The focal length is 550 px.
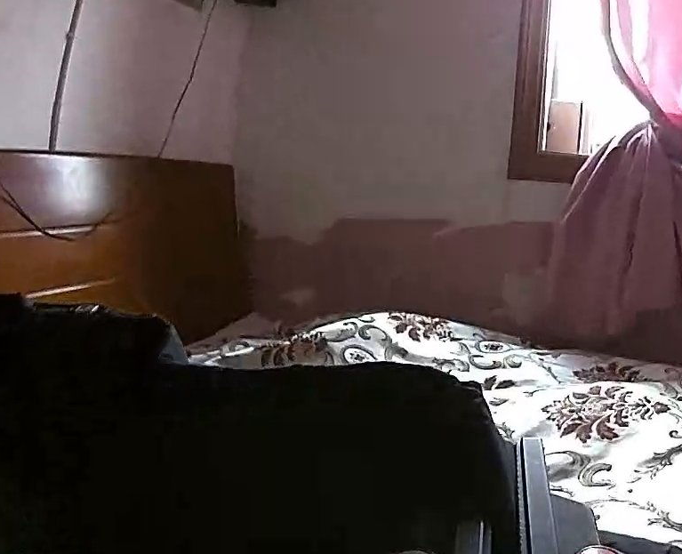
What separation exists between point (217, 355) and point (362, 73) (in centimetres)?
105.2

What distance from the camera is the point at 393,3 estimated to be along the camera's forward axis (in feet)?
5.613

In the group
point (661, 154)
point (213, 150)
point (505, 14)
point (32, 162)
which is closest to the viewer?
point (32, 162)

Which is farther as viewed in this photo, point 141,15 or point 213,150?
point 213,150

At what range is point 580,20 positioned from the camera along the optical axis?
57.91 inches

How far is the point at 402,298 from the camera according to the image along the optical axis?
67.26 inches

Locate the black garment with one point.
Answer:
[179, 480]

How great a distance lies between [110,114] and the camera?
1446 mm

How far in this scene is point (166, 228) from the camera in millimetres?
1618

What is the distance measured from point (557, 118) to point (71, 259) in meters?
1.426

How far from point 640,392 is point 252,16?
187.4cm

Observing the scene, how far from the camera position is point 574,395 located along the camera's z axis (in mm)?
826

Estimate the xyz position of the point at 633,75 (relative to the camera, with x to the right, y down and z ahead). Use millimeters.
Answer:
(785, -592, 1326)

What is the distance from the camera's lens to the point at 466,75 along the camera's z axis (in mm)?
1629

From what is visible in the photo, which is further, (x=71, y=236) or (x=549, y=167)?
(x=549, y=167)

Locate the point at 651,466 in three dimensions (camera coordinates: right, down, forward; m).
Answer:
(0.398, 0.252, 0.612)

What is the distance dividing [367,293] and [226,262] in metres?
0.521

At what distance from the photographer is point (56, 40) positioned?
1.198 m
